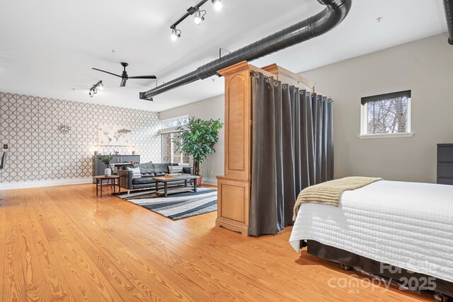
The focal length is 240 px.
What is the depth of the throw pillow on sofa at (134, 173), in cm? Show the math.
Endpoints: (127, 168), (139, 168)
True size ~ 31.7 cm
Apparent size = 139 - 127 = 12 px
Distance = focal length * true size / apparent size = 240 * 31.7 / 12 = 634.0 cm
